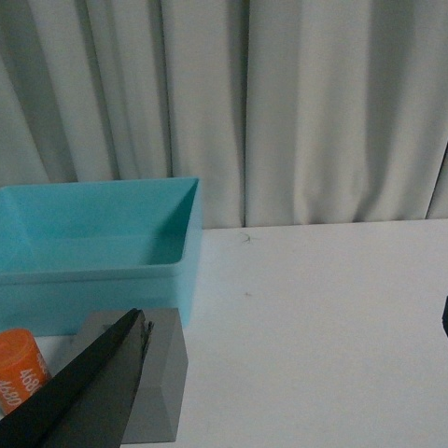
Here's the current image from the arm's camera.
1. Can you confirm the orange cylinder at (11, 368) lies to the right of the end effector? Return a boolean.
False
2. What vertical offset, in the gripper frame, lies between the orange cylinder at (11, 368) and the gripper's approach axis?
Down 0.194 meters
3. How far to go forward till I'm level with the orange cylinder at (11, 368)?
Around 0.138 meters
